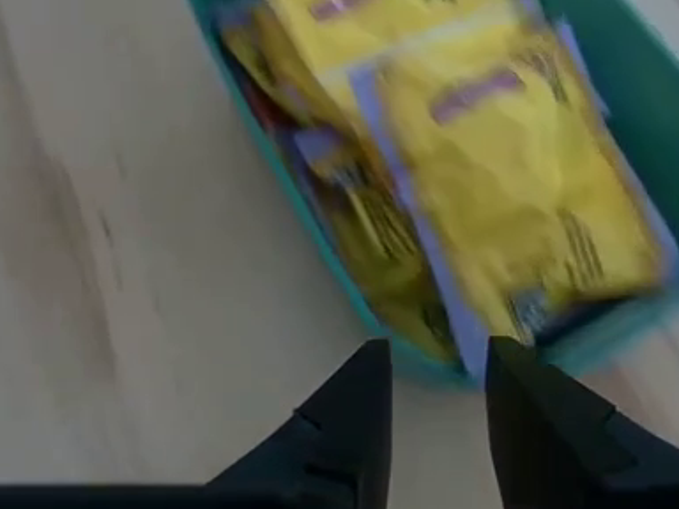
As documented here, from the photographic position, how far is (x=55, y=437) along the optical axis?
6.30 inches

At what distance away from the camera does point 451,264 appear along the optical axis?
13.7 cm

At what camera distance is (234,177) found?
0.19 meters

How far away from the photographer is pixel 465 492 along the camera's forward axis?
160 mm

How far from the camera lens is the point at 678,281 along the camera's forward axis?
0.461ft

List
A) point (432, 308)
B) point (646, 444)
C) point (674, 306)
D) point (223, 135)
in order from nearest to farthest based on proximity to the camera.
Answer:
point (646, 444)
point (674, 306)
point (432, 308)
point (223, 135)

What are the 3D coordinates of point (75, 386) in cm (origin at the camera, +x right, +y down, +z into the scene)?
(-7.4, 3.7, 16.6)

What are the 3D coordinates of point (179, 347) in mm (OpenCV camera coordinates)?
(-47, 27, 172)

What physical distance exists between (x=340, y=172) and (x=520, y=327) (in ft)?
0.21

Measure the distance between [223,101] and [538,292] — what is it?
0.421 feet

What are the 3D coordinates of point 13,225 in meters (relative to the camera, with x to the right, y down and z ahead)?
(-0.101, -0.009, 0.183)

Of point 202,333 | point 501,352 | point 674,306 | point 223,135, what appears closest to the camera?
point 501,352

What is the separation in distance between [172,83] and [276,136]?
2.33 inches

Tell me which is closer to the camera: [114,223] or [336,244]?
[336,244]

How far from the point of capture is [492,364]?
0.09 meters

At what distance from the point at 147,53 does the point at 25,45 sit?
42 mm

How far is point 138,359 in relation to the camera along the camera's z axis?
170mm

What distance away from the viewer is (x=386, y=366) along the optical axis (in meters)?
0.09

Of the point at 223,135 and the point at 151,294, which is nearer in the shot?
the point at 151,294

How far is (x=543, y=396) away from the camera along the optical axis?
0.250 feet

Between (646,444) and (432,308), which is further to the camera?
(432,308)

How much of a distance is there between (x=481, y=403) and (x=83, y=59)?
179 mm

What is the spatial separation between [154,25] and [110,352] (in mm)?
122
